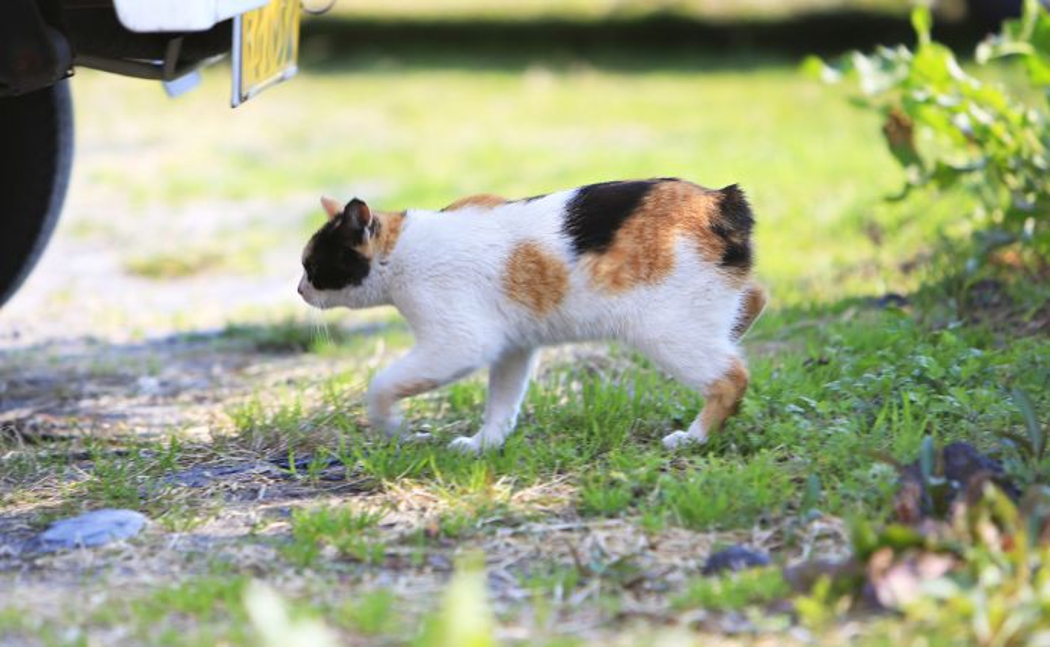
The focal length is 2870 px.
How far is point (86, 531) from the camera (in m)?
5.68
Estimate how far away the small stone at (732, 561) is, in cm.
516.8
